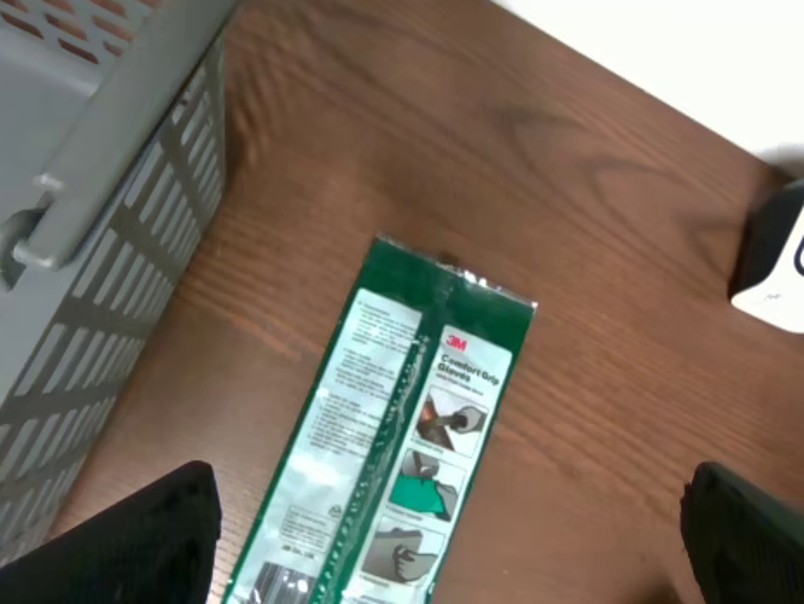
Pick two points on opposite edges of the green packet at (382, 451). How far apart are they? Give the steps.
True span: about 13.5 cm
Edge pixels: (299, 418), (471, 487)
Span in the image = sqrt((471 - 299)^2 + (487 - 418)^2) = 185 px
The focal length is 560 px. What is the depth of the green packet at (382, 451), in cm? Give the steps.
Distance = focal length * true span / span in the image = 560 * 13.5 / 185 = 40.9 cm
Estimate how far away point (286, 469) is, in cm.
38.8
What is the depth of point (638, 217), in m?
0.502
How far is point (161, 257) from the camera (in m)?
0.284
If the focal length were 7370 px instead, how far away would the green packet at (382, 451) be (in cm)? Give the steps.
Distance = focal length * true span / span in the image = 7370 * 13.5 / 185 = 537.8 cm
